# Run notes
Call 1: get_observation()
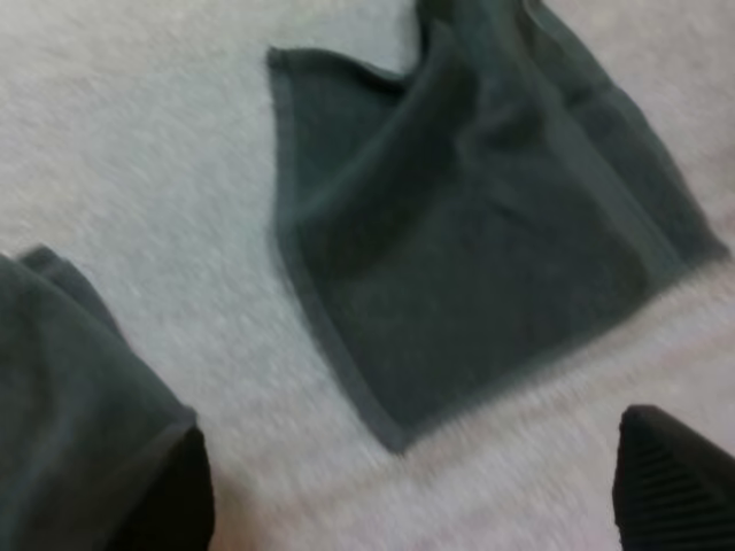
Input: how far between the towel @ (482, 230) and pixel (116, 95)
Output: 25.6 centimeters
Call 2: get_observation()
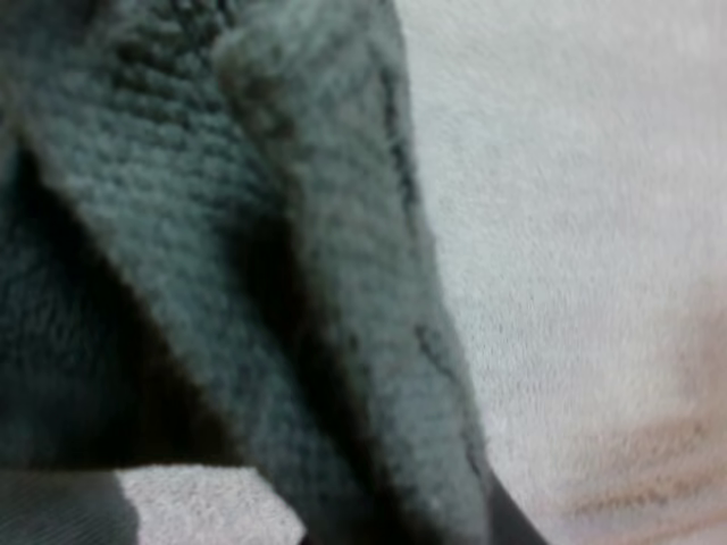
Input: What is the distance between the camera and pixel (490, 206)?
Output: 37.2 centimeters
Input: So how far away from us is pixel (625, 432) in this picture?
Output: 45.0 centimeters
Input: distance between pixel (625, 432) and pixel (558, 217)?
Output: 15.3 centimeters
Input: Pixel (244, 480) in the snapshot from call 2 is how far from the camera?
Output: 29.8 centimeters
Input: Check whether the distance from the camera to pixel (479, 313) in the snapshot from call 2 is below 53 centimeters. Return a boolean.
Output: True
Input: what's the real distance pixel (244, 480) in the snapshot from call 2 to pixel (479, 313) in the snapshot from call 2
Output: 15.0 centimeters
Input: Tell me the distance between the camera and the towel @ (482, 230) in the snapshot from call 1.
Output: 44.9 centimeters
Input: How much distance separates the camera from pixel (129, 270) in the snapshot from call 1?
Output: 42.5 centimeters
